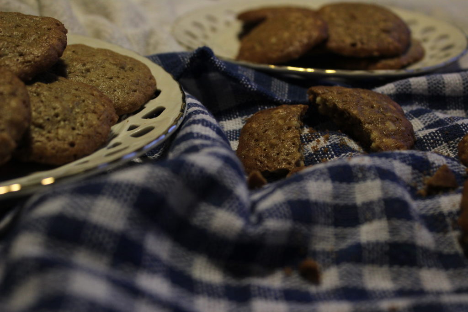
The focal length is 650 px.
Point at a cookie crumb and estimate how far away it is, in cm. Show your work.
Position in the image: (441, 181)
Edges: (426, 190), (454, 173)
Size in pixels = √((454 - 426)² + (190 - 173)²) = 33 px
Actual size ≈ 1.5 cm
Distance = focal length · actual size / size in pixels = 650 · 1.5 / 33 = 29.5 cm
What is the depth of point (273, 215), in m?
0.276
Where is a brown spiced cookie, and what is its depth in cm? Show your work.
Position in the image: (365, 117)
Edges: (309, 89), (414, 140)
Size in pixels = √((414 - 309)² + (140 - 89)²) = 117 px
Actual size ≈ 6.4 cm
Distance = focal length · actual size / size in pixels = 650 · 6.4 / 117 = 35.6 cm
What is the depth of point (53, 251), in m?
0.246
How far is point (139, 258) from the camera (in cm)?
25.7
